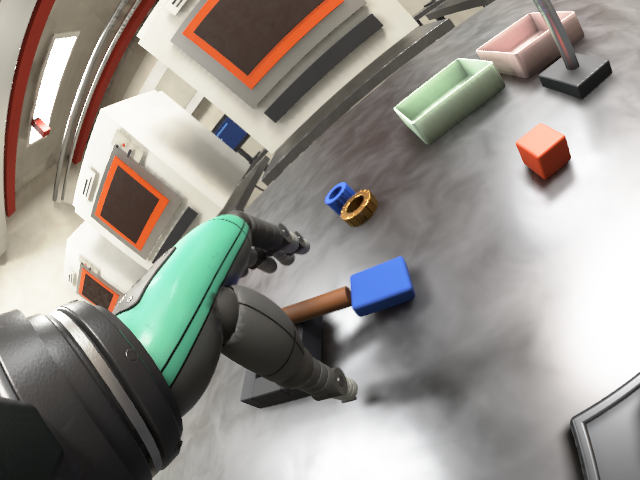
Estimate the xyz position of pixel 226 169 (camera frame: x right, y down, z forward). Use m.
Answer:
(-0.661, -0.498, 1.821)

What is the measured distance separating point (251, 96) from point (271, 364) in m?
1.320

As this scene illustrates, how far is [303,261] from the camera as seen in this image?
346 millimetres

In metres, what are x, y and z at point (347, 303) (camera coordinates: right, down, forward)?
(0.020, 0.047, 0.198)

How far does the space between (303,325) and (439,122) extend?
0.837 ft

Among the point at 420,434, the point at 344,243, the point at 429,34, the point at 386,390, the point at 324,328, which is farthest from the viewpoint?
the point at 429,34

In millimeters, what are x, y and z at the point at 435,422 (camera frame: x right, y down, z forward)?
(61, 96, 113)

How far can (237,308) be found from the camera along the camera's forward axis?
0.308 feet

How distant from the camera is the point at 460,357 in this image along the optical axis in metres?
0.128

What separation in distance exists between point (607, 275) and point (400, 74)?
67.8 cm

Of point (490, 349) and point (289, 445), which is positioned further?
point (289, 445)

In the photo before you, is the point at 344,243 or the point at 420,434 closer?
the point at 420,434

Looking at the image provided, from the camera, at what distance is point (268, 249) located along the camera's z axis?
0.567 feet

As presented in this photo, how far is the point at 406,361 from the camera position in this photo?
153 mm

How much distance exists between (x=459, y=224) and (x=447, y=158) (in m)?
0.095

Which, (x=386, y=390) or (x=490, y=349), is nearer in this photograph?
(x=490, y=349)

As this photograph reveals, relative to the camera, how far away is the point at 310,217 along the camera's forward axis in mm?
422

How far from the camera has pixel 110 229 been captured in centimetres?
166.3

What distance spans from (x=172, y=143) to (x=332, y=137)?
1347mm

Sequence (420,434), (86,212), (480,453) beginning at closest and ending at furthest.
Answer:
1. (480,453)
2. (420,434)
3. (86,212)

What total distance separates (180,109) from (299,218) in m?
1.947

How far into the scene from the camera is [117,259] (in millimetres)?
2155

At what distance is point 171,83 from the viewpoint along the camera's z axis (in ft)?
11.370
